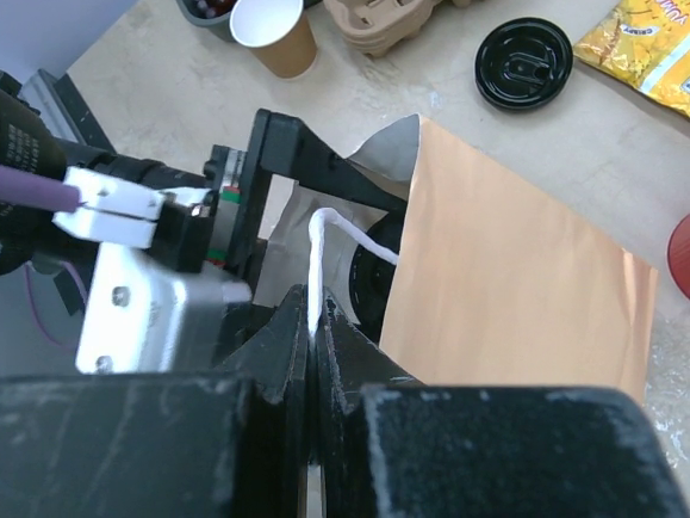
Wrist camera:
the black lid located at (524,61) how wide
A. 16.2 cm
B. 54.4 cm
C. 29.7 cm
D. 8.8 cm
D
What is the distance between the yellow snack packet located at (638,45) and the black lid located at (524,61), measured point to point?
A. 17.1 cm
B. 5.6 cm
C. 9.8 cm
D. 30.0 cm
C
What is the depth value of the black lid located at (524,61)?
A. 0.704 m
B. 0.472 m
B
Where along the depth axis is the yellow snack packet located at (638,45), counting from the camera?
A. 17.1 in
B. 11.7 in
A
